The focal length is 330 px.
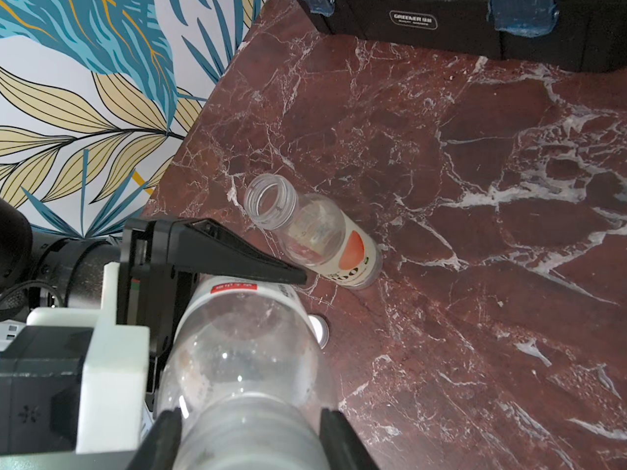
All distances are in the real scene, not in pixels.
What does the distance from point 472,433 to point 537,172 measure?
0.236 meters

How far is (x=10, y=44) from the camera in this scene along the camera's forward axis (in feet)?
1.486

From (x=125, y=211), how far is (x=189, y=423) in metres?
0.768

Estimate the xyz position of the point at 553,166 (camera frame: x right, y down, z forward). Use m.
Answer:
(0.220, -0.060, 0.363)

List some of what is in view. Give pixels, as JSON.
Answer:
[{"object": "labelled bottle", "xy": [236, 352]}]

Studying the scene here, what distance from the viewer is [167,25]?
0.617m

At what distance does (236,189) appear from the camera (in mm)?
559

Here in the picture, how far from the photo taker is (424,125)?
43.7cm

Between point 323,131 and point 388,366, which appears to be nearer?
point 388,366

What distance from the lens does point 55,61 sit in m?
0.507

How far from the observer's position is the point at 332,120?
0.506m

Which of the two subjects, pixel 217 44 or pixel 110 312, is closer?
pixel 110 312

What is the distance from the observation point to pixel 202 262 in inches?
6.57

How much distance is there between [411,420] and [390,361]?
5.3cm

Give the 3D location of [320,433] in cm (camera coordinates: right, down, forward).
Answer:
(0.1, 4.9, 9.0)

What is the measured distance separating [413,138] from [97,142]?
1.930ft

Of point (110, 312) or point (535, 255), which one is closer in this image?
point (110, 312)

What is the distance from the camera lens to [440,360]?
13.87 inches
